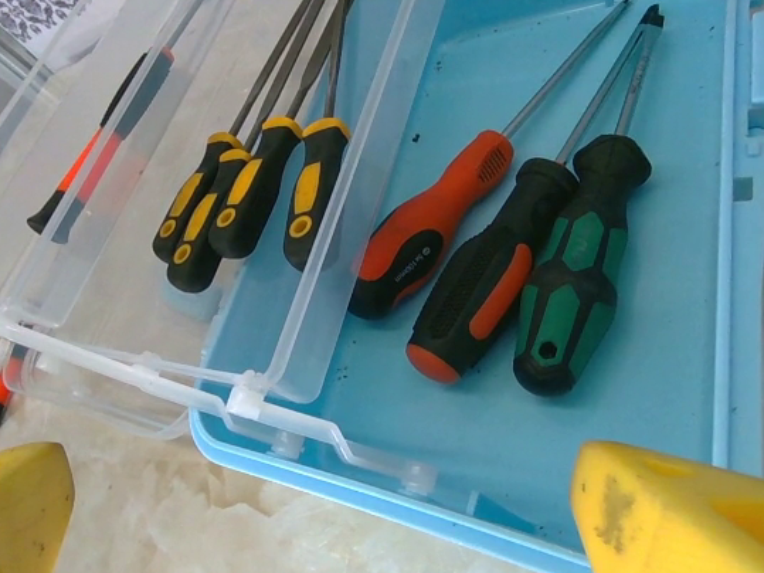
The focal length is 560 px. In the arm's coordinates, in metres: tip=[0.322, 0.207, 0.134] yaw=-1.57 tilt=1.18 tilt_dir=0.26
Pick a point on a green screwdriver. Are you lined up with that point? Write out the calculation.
Green screwdriver: pixel (569, 297)
Spot straight below the gripper: (442, 527)
Offset right in the picture ≈ 0.038 m
Offset up in the picture ≈ 0.072 m
Picture right, in the arm's axes = (cos(yaw), sin(yaw)) = (cos(-1.57), sin(-1.57)) = (0.001, -1.000)
Picture up, in the arm's axes = (-sin(yaw), cos(yaw)) = (1.000, 0.001)
Move = offset right · picture right + offset up · picture up = 0.038 · (0.001, -1.000) + 0.072 · (1.000, 0.001) = (0.072, -0.038) m
Target = tip + move = (0.322, 0.207) + (0.072, -0.038) = (0.394, 0.169) m
Length of the move = √(0.072² + (-0.038)²) = 0.081 m
Lined up (within 0.02 m)? 0.081 ≥ 0.02, so no
